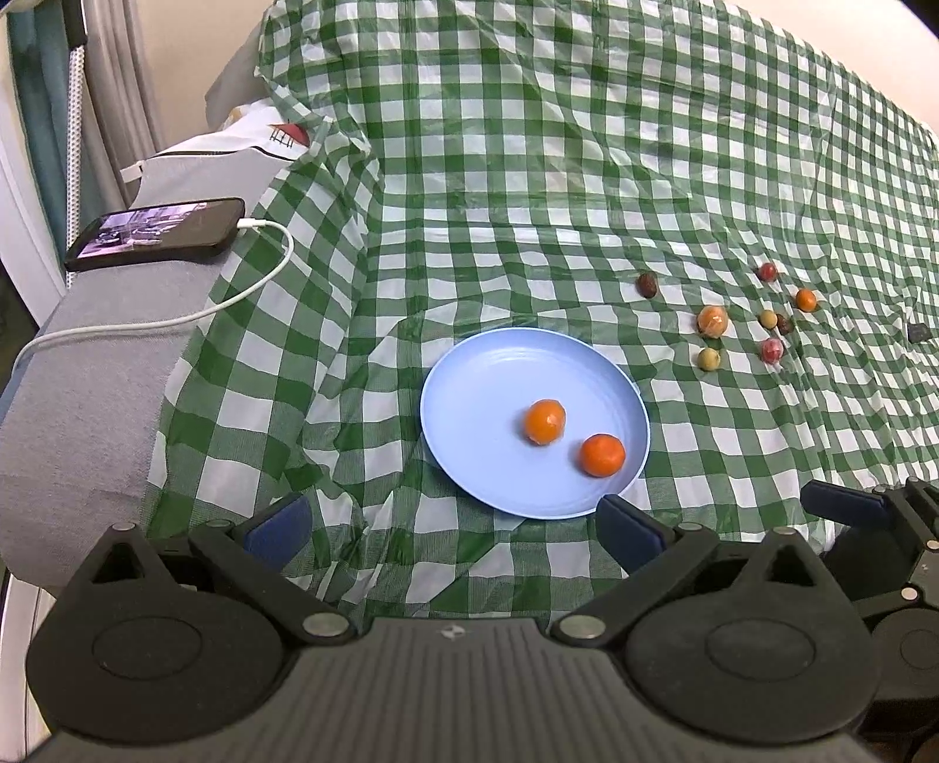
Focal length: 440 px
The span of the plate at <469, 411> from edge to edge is 196 mm.
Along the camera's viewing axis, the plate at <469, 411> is 380 mm out.
